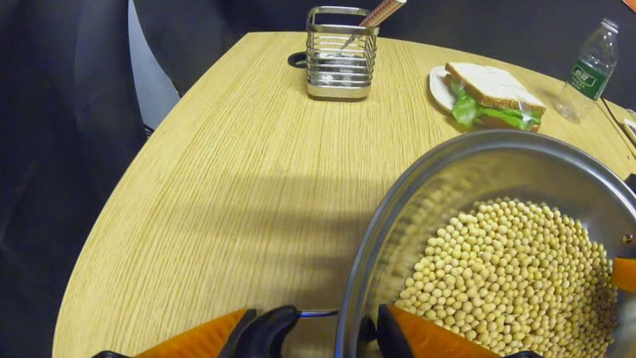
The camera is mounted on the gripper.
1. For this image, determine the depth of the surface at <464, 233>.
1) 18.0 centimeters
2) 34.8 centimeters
1
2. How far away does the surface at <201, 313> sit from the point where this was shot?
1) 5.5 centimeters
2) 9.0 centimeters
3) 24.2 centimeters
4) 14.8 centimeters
4
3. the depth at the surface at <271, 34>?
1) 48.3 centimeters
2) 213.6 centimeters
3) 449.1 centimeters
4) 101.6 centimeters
1
